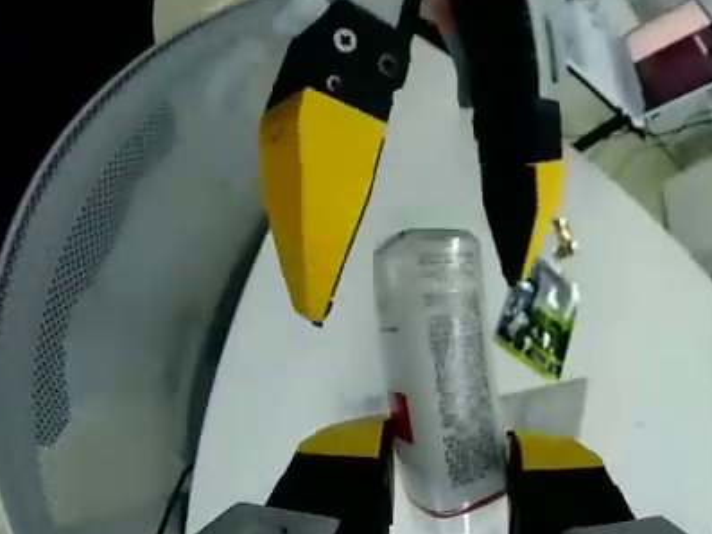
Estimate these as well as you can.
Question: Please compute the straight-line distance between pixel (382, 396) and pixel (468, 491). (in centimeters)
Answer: roughly 25.7 cm

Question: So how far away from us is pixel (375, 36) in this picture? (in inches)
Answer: Roughly 3.0 in.

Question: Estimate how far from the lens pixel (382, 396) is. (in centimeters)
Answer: Approximately 34.1 cm.

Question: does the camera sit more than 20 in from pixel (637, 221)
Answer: Yes

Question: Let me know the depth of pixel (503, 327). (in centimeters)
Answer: Somewhere near 41.4 cm.

